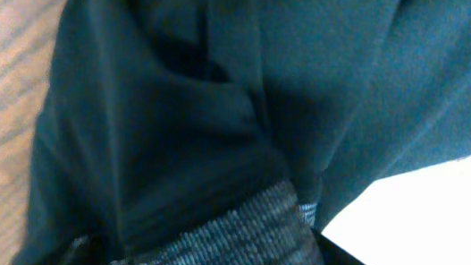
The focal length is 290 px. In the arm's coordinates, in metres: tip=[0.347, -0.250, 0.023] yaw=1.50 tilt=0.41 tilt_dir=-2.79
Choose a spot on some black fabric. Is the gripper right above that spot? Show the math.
Black fabric: pixel (241, 82)
Where the gripper would land: (198, 240)
Offset right in the image ≈ 0.012 m
Offset up in the image ≈ 0.052 m
Image right, in the arm's axes = (cos(yaw), sin(yaw)) = (cos(1.50), sin(1.50)) = (0.071, 0.997)
Image up, in the arm's axes = (-sin(yaw), cos(yaw)) = (-0.997, 0.071)
Move = offset right × image right + offset up × image up = 0.012 × (0.071, 0.997) + 0.052 × (-0.997, 0.071) = (-0.051, 0.016) m
Goal = tip + move = (0.347, -0.250) + (-0.051, 0.016) = (0.296, -0.234) m
Length of the move = √((-0.051)² + 0.016²) = 0.053 m
Lined up (within 0.02 m)? 0.053 ≥ 0.02, so no
